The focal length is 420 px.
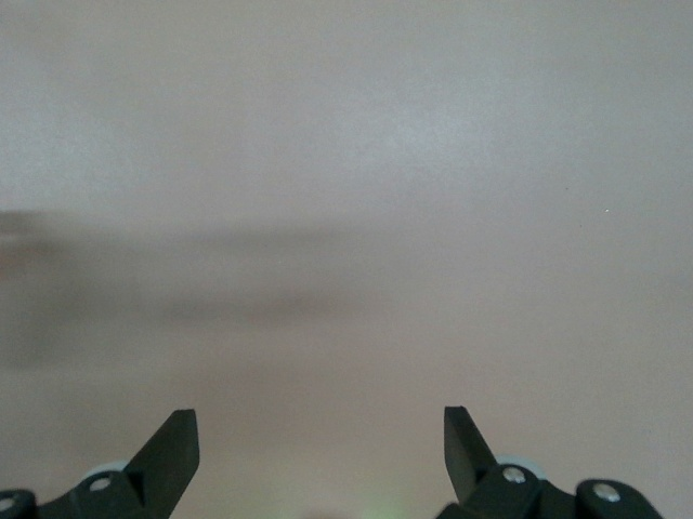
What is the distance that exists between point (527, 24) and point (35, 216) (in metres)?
0.723

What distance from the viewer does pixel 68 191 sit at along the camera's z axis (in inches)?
23.11

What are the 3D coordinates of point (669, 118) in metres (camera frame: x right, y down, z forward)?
(0.425, -0.190, 0.551)

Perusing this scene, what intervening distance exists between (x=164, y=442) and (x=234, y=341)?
0.518m

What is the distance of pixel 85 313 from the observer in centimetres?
62.2

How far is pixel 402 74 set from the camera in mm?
547

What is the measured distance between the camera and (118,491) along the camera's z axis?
0.101 meters

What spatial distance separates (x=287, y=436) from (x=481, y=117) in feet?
1.809

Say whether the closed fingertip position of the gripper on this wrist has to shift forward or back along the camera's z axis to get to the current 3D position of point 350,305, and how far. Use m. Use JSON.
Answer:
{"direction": "forward", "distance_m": 0.450}

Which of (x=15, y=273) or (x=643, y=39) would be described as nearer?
(x=643, y=39)

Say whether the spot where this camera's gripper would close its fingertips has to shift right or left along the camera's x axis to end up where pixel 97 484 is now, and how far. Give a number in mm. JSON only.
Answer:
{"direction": "left", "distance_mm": 51}

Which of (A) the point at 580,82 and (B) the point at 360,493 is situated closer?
(A) the point at 580,82

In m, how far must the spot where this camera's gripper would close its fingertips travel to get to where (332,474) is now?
0.581

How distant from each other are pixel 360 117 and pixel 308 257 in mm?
206

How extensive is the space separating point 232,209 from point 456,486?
51.6 cm

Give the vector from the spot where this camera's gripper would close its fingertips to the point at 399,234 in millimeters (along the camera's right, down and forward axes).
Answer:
(81, -98, 427)

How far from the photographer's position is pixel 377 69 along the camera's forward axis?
0.547m

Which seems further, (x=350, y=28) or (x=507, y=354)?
(x=507, y=354)

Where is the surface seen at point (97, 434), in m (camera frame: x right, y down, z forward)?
(-0.400, 0.276, 0.661)

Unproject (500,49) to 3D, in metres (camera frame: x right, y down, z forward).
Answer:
(0.196, -0.275, 0.537)

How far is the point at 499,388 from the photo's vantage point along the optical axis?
2.084 ft

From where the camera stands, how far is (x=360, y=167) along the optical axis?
57.4 cm

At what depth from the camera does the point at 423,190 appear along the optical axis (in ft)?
1.897

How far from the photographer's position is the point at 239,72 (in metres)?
0.552

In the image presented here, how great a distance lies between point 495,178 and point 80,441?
0.754 metres
